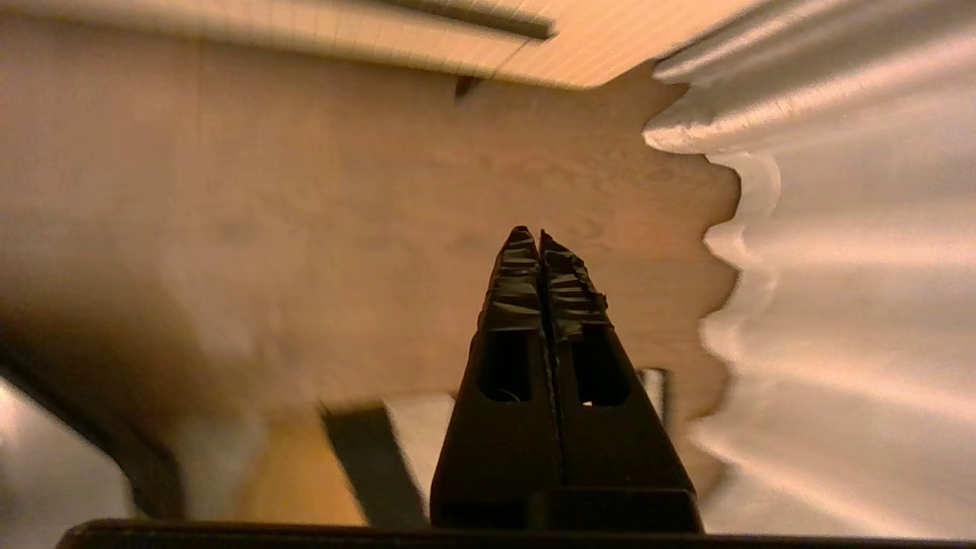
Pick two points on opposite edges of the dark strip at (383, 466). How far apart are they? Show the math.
Actual span ≈ 7.3 cm
Edges: (349, 480), (402, 459)
Apparent span = √((402 − 349)² + (480 − 459)²) = 57 px
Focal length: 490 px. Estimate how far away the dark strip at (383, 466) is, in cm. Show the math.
Depth = focal length × actual span ÷ apparent span = 490 × 7.3 ÷ 57 = 62.8 cm
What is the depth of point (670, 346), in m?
0.851
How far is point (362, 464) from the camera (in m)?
0.659
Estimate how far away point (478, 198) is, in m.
0.739
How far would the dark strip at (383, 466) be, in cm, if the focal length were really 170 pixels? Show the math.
Depth = focal length × actual span ÷ apparent span = 170 × 7.3 ÷ 57 = 21.8 cm
